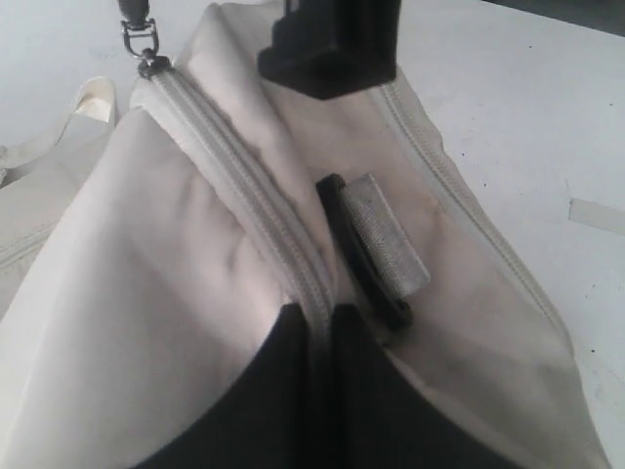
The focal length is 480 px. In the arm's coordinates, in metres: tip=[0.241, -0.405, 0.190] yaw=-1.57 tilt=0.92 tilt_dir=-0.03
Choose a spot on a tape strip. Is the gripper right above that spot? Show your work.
Tape strip: pixel (595, 216)
Where the gripper would land: (300, 438)
Error right in the picture ≈ 0.209 m
Error up in the picture ≈ 0.147 m
Picture right, in the arm's axes = (cos(yaw), sin(yaw)) = (cos(-1.57), sin(-1.57)) = (0.001, -1.000)
Picture up, in the arm's axes = (-sin(yaw), cos(yaw)) = (1.000, 0.001)
Move = error right * picture right + error up * picture up = 0.209 * (0.001, -1.000) + 0.147 * (1.000, 0.001) = (0.147, -0.209) m
New position = tip + move = (0.241, -0.405) + (0.147, -0.209) = (0.388, -0.614) m
Distance to move = sqrt(0.147^2 + (-0.209)^2) = 0.256 m
Lined up (within 0.02 m)? 0.256 >= 0.02, so no
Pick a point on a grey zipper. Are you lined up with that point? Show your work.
Grey zipper: pixel (234, 186)
Where the gripper would land: (300, 438)
Error right in the picture ≈ -0.022 m
Error up in the picture ≈ 0.038 m
Picture right, in the arm's axes = (cos(yaw), sin(yaw)) = (cos(-1.57), sin(-1.57)) = (0.001, -1.000)
Picture up, in the arm's axes = (-sin(yaw), cos(yaw)) = (1.000, 0.001)
Move = error right * picture right + error up * picture up = -0.022 * (0.001, -1.000) + 0.038 * (1.000, 0.001) = (0.038, 0.022) m
New position = tip + move = (0.241, -0.405) + (0.038, 0.022) = (0.279, -0.383) m
Distance to move = sqrt(0.038^2 + 0.022^2) = 0.044 m
Lined up (within 0.02 m)? 0.044 >= 0.02, so no
